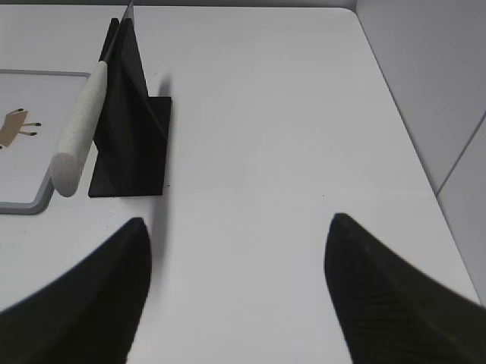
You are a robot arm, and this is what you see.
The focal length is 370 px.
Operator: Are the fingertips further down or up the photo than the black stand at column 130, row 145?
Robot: down
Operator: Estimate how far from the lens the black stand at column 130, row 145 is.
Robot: ~386 mm
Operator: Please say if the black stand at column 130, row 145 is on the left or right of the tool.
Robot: left
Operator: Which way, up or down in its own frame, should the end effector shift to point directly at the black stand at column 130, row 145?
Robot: down
